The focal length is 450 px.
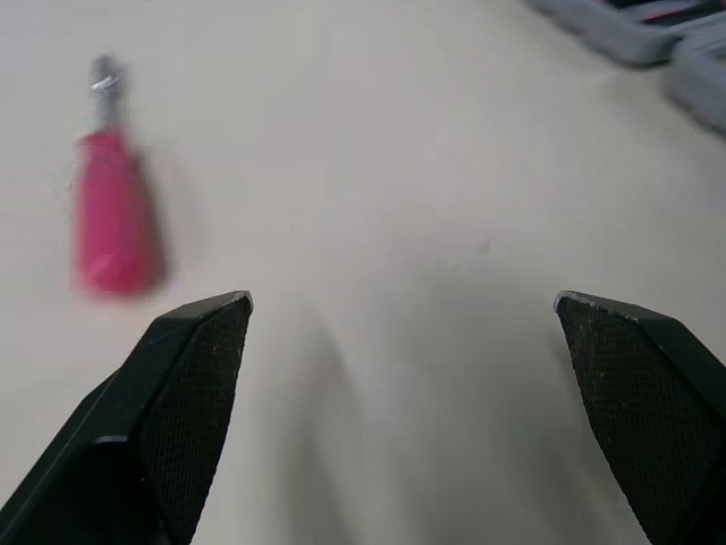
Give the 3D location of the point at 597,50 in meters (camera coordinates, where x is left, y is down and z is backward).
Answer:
(-0.126, -0.120, -0.240)

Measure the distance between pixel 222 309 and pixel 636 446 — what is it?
2.94 inches

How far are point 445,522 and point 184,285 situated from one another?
11.2cm

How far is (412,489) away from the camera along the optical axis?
11.6 cm

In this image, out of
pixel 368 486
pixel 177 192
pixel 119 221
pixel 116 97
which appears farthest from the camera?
pixel 116 97

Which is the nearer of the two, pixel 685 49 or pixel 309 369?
pixel 309 369

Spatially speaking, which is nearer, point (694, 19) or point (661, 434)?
point (661, 434)

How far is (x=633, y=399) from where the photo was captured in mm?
73

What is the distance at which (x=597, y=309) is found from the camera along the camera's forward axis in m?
0.087

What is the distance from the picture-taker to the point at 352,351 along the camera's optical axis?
14.0cm

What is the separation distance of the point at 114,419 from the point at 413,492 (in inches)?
3.30

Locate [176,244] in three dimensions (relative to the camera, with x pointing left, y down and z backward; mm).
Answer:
(71, -10, -169)

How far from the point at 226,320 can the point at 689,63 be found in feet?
0.765

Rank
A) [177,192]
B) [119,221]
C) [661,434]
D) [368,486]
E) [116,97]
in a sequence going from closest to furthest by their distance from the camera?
[661,434], [368,486], [119,221], [177,192], [116,97]

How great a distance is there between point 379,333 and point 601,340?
7.2 centimetres

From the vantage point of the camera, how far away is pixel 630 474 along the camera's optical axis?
73mm

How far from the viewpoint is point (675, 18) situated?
22.5cm

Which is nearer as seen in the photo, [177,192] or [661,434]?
[661,434]

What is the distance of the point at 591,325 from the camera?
88 millimetres

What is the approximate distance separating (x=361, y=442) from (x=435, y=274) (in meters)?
0.061

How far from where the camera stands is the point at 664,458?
0.215 ft

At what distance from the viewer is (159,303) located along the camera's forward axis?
0.501 feet

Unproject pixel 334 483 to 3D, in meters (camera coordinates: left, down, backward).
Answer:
(0.008, 0.056, -0.118)
